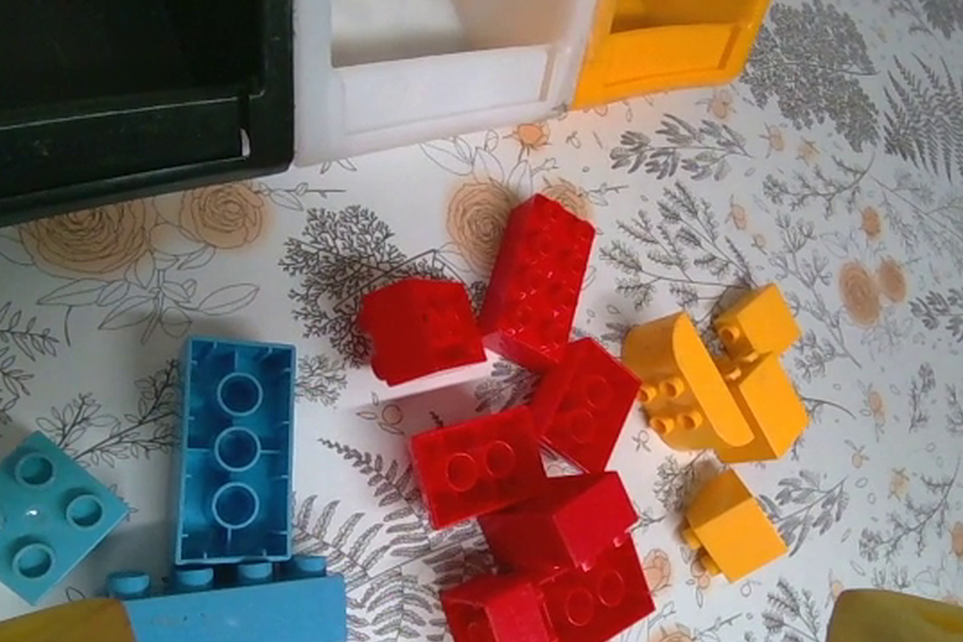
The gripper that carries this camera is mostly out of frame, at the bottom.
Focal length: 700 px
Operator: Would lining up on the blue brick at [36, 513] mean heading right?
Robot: nope
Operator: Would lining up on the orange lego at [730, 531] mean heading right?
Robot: yep
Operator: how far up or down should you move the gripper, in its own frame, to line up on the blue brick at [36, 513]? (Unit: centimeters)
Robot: The up/down offset of the blue brick at [36, 513] from the tool axis, in the gripper's frame, is 4 cm down.
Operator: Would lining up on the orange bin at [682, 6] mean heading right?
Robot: yep
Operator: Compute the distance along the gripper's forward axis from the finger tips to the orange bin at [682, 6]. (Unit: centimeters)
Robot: 32 cm ahead.
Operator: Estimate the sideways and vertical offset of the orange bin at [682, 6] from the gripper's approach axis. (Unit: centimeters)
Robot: The sideways and vertical offset from the gripper's axis to the orange bin at [682, 6] is 11 cm right and 8 cm up.
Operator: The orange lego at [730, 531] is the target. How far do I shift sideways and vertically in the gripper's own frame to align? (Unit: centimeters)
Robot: Move the gripper 11 cm right and 12 cm down.
